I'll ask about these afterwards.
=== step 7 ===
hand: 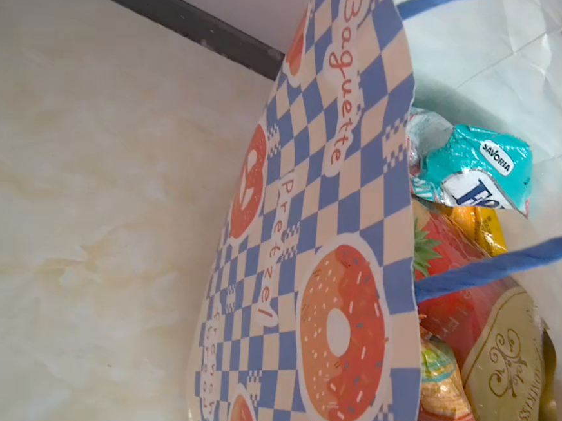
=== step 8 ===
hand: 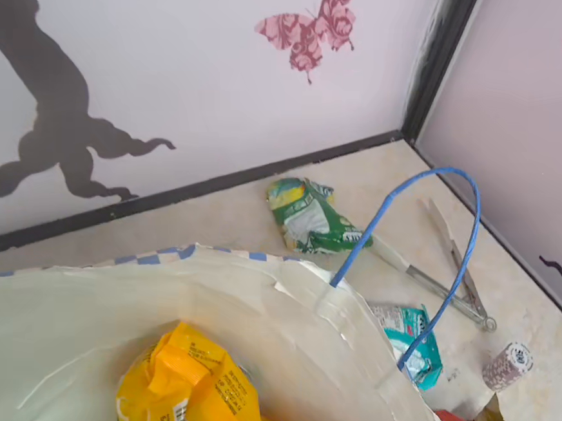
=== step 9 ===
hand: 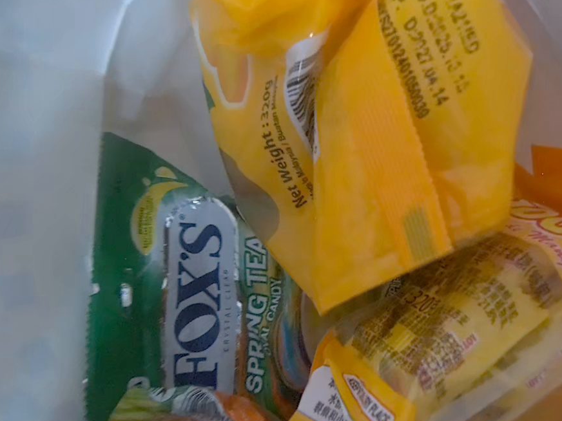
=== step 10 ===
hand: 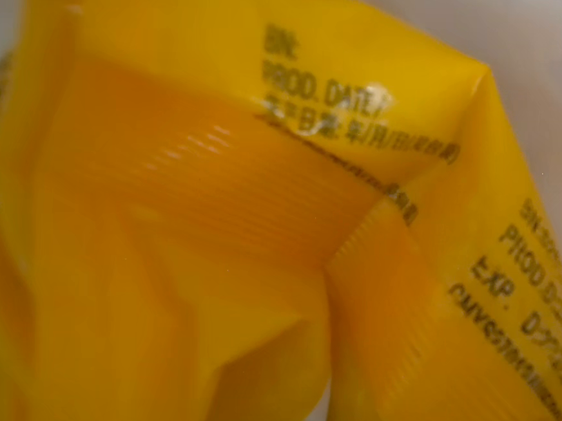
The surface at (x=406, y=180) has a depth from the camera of 2.8 inches.
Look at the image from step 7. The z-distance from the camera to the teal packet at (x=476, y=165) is 9.0 inches.
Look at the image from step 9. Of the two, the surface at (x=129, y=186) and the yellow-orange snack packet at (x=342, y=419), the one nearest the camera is the yellow-orange snack packet at (x=342, y=419).
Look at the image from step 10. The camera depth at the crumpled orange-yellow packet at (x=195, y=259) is 2.5 inches.
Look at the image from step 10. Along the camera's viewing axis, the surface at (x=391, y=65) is 2.5 inches out.
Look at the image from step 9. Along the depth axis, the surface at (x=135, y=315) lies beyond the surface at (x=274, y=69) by 3.0 inches.
